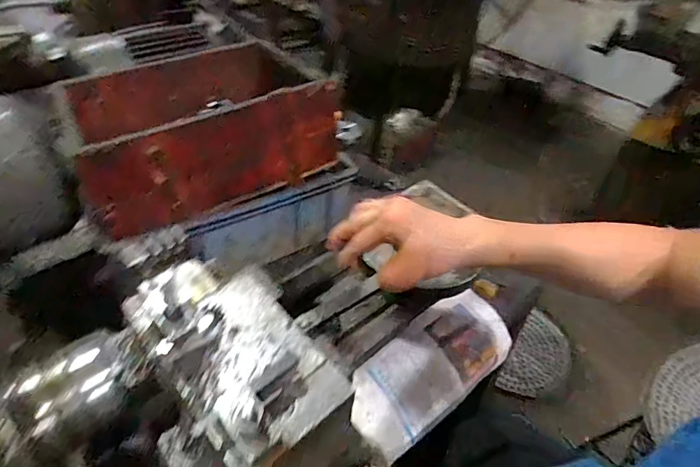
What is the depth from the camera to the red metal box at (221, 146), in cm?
69.1
